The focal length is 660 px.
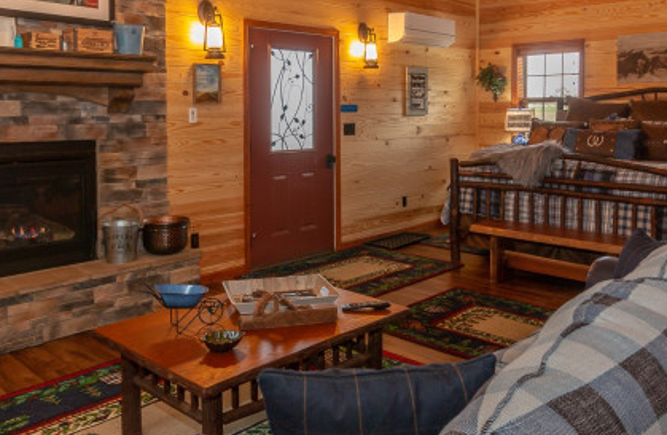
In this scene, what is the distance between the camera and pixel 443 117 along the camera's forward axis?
7447 mm

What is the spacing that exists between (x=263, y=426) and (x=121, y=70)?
235cm

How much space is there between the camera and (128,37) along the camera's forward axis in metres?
4.00

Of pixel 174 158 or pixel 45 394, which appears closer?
pixel 45 394

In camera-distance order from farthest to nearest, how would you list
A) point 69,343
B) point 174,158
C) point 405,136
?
point 405,136
point 174,158
point 69,343

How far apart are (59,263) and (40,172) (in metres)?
0.58

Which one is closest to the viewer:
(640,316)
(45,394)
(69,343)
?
(640,316)

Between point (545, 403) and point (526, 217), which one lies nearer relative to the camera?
point (545, 403)

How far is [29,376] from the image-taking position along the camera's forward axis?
3.27 meters

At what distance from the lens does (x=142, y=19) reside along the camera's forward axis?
4.34 meters

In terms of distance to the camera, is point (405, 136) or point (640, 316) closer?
point (640, 316)

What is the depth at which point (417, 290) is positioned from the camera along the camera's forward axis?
15.9ft

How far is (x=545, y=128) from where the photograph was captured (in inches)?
245

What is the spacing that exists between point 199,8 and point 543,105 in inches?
171

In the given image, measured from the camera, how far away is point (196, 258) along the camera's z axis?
4.42 m

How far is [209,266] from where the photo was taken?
16.9 feet

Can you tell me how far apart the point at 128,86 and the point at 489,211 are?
9.81 feet

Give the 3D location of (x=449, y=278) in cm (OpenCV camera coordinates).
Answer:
(89, 46, 521)

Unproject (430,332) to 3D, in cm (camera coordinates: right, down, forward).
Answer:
(56, 67, 397)

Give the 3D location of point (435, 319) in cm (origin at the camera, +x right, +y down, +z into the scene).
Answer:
(63, 63, 420)

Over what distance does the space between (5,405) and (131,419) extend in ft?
2.44

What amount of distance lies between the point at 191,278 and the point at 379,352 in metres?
1.92

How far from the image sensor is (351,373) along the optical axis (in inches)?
45.7
